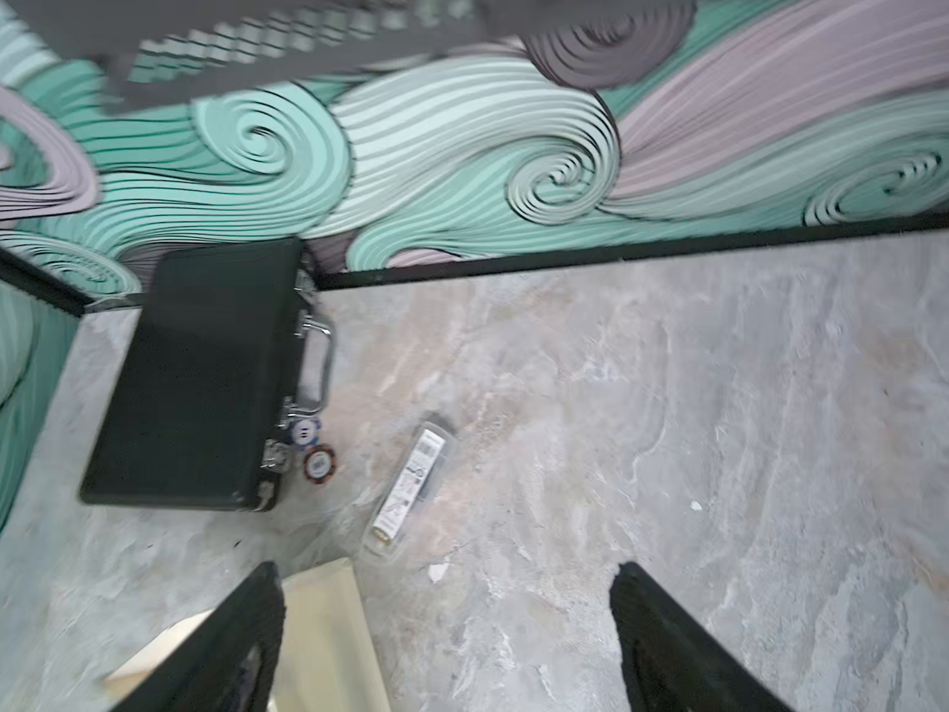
Looking at this shot, is the black case at (201, 409) on the right side of the fingertips? Format: JSON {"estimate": false}
Is rightward gripper motion going to take it away from the poker chip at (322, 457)? Format: JSON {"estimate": true}
